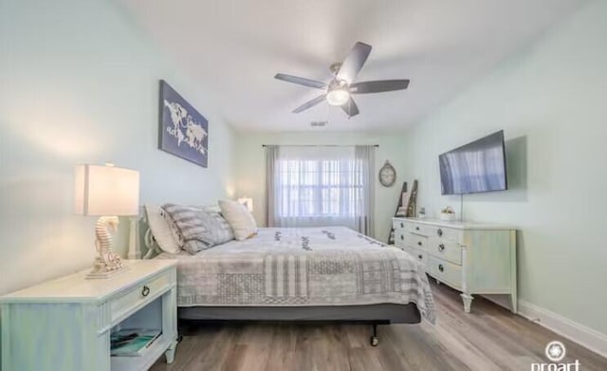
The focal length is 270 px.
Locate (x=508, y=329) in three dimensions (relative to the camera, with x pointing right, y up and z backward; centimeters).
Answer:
(161, -113, -212)

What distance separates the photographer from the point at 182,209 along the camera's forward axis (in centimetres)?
213

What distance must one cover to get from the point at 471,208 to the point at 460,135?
94 cm

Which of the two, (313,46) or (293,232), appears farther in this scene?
(293,232)

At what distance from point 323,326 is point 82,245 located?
68.0 inches

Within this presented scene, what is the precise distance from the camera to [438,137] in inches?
159

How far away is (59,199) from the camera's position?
1.41 metres

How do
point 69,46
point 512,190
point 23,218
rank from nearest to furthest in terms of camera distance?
point 23,218 → point 69,46 → point 512,190

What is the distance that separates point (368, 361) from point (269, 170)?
383 cm

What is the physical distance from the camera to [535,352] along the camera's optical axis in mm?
1789

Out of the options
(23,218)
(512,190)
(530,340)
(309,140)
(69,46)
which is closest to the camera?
(23,218)

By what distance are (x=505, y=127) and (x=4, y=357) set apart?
12.3 feet

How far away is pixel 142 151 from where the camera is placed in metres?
2.14

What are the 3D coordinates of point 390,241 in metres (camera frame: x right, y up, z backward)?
(1.62, -1.04, -5.06)

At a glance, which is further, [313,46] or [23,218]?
[313,46]

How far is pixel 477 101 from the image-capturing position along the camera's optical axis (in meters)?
3.09

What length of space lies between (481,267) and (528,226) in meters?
0.54

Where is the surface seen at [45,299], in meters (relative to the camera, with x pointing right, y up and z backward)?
(-1.00, -0.44, -1.05)

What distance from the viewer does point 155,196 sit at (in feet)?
7.55

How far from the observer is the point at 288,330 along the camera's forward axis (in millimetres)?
2084

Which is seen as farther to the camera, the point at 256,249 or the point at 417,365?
the point at 256,249

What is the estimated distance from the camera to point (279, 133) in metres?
5.19

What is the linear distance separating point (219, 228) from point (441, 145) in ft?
10.8
